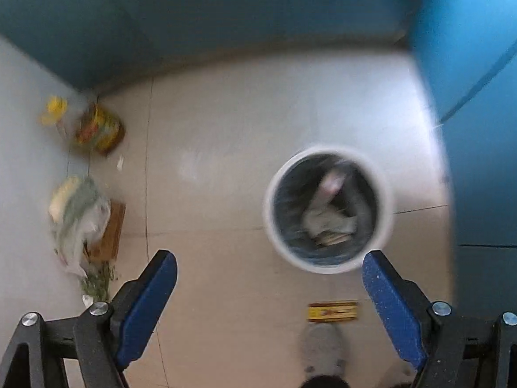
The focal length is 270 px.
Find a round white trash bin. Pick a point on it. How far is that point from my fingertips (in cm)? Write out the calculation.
Where the fingertips would meet: at (268, 248), depth ~ 13.1 cm
Round white trash bin: at (372, 182), depth ~ 53.1 cm
Forward = object depth - fingertip depth = 53.1 - 13.1 = 40.0 cm
Right of the fingertips ~ 21.3 cm
Down from the fingertips ~ -2.6 cm
Total distance = sqrt(forward**2 + right**2 + down**2) = sqrt(40.0**2 + 21.3**2 + (-2.6)**2) = 45.4 cm
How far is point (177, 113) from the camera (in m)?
0.90
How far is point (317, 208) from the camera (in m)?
0.69
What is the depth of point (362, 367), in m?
0.67
